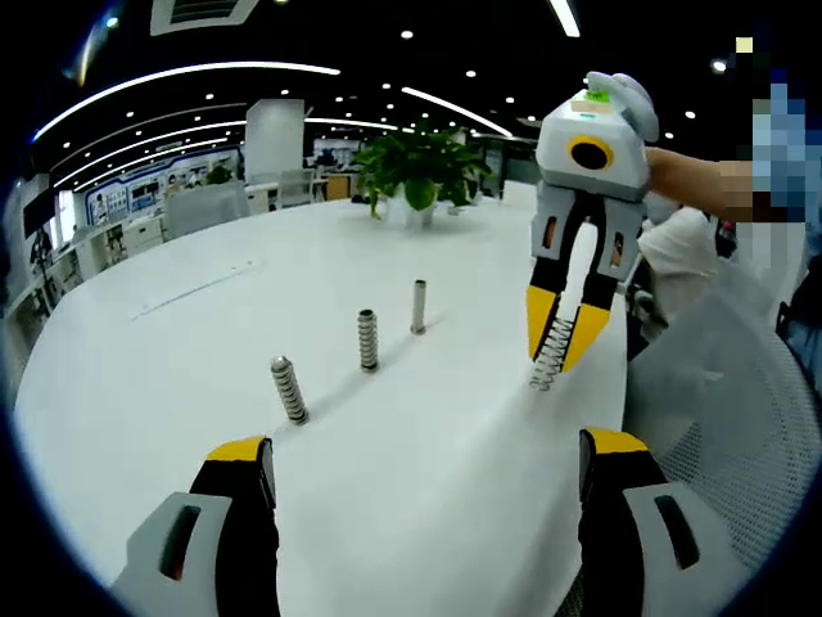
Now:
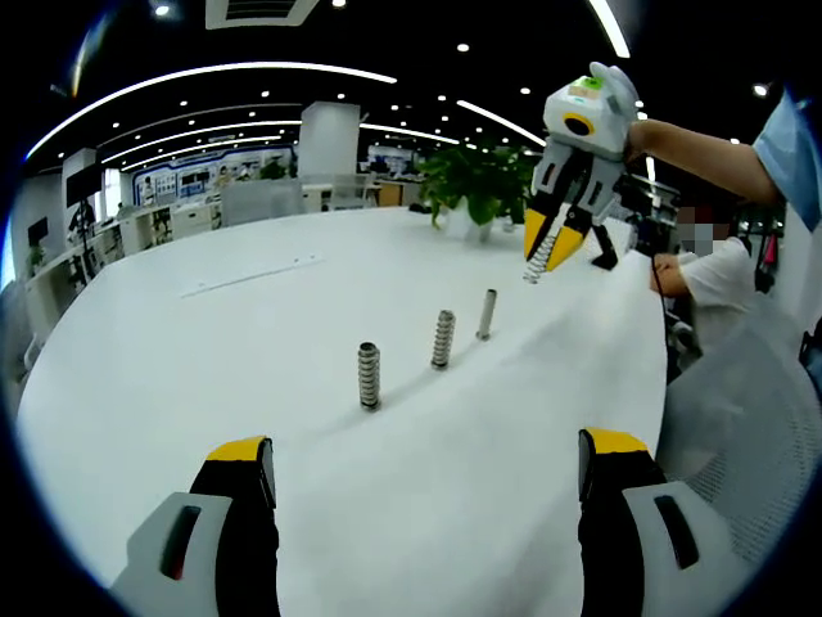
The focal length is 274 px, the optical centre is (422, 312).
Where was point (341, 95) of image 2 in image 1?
[284, 91]
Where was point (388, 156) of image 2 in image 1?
[335, 148]
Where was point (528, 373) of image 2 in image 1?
[467, 365]
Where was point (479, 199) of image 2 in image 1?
[416, 185]
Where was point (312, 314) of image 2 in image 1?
[246, 324]
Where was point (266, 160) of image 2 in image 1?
[213, 163]
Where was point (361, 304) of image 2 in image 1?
[294, 308]
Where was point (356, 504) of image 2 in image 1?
[292, 521]
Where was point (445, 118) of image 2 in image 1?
[390, 106]
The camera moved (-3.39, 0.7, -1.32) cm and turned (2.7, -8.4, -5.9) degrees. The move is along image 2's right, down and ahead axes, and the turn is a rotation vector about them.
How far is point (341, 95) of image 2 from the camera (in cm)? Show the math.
Match in image 1: (284, 91)
Lens distortion: too large to triangulate
Depth by eye ≈ 403.2 cm
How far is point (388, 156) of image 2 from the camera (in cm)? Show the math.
Match in image 1: (335, 148)
Lens distortion: too large to triangulate
Depth by eye ≈ 554.2 cm
